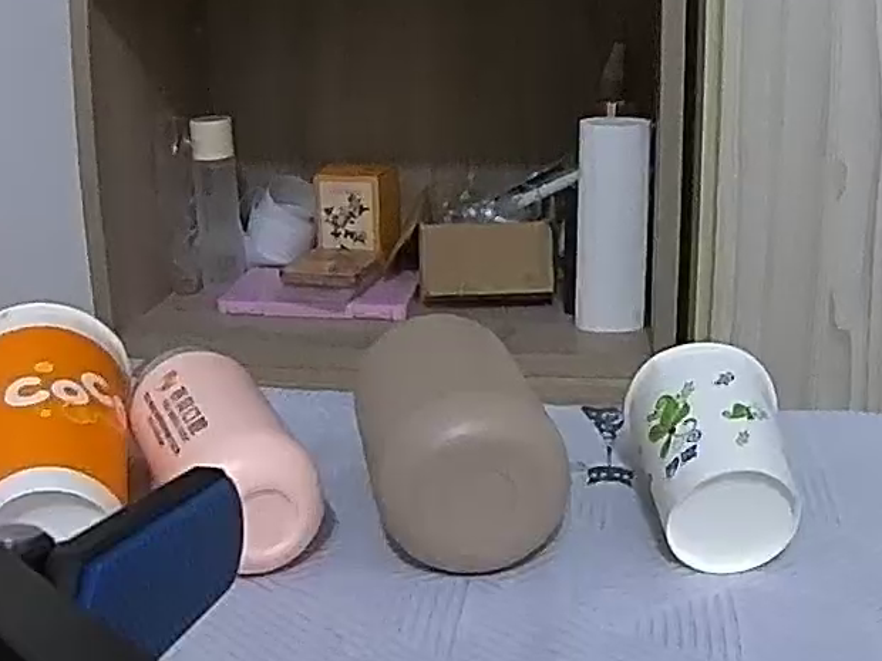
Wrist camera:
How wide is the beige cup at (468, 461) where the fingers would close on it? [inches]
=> 2.7 inches
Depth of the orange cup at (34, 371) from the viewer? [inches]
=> 15.0 inches
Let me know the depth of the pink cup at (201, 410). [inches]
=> 15.2 inches
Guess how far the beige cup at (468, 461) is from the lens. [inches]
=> 14.6 inches
